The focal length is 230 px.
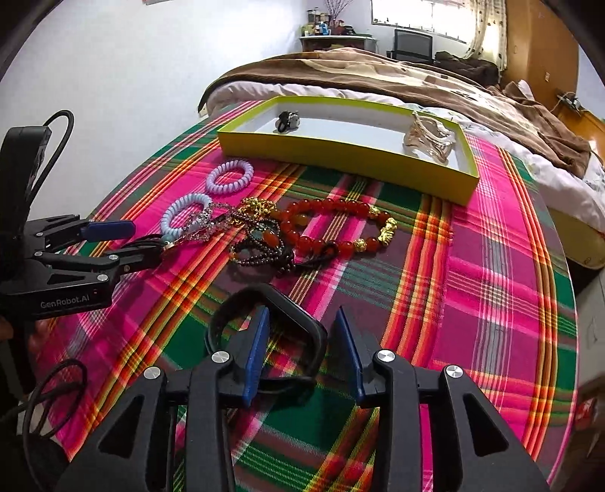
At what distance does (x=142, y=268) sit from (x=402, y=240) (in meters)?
0.194

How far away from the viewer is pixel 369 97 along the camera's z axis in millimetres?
534

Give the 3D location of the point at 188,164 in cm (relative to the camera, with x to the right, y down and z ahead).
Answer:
(-14.6, -11.7, 26.3)

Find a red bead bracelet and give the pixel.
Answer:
(337, 223)

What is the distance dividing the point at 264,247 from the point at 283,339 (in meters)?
0.060

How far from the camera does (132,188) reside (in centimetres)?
25.1

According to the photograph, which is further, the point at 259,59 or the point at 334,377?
the point at 259,59

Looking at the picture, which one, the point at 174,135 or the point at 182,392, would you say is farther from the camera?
the point at 174,135

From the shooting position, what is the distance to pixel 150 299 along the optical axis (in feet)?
0.477

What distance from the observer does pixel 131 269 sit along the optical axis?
0.435ft

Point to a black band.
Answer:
(299,314)

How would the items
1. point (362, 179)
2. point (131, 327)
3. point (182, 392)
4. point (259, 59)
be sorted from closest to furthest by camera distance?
point (182, 392)
point (131, 327)
point (362, 179)
point (259, 59)

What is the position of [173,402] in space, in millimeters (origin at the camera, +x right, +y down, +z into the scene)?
(-46, 53, 62)

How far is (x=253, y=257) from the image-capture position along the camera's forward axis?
5.83 inches

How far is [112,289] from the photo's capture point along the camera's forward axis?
0.334 feet

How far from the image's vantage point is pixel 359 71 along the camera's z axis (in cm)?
74.4

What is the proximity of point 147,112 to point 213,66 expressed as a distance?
1.998ft

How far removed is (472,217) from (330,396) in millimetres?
188

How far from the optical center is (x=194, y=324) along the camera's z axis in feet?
0.436
